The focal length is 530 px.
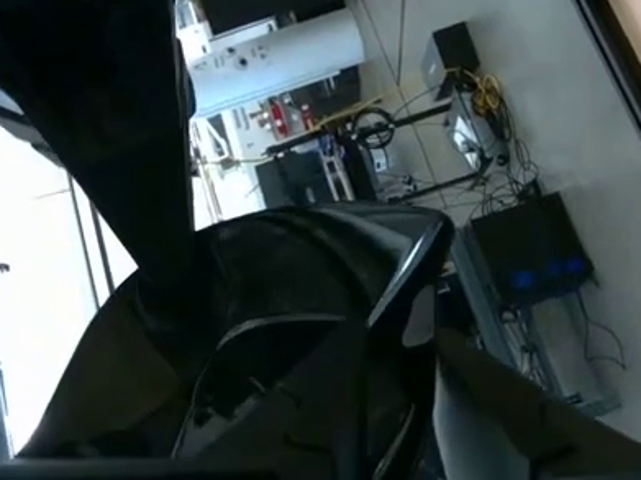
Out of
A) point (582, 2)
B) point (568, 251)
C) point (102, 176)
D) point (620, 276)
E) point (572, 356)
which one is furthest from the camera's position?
point (572, 356)

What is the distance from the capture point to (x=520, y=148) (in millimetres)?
2975

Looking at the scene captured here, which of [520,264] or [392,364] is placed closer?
[392,364]

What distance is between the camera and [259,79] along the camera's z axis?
5.467 metres

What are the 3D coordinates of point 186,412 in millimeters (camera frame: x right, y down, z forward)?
(-30, 39, 120)

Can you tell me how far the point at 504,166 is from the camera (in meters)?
3.223

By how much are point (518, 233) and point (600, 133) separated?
663 millimetres

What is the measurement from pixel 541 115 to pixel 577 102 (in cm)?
36.3

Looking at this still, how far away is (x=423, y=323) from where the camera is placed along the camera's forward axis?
0.105 meters

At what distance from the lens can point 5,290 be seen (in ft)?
9.054

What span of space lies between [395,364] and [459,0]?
3517mm

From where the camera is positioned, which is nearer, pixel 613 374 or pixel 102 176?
pixel 102 176

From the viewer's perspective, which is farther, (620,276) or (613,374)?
(613,374)

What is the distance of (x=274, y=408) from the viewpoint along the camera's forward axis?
0.070 metres

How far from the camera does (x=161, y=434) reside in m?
0.118

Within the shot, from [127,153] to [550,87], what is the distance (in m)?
2.642

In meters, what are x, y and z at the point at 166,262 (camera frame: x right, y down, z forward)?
(-0.040, 0.006, 0.140)

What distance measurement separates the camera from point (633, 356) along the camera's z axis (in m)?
2.404

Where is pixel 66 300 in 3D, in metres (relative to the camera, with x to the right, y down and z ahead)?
(-1.355, 0.327, 2.901)

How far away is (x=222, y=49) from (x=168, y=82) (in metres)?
5.629

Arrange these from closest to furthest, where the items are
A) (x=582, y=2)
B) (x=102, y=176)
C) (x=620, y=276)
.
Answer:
(x=102, y=176), (x=582, y=2), (x=620, y=276)

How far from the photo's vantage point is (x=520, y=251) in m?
2.603

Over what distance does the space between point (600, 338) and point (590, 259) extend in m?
0.470
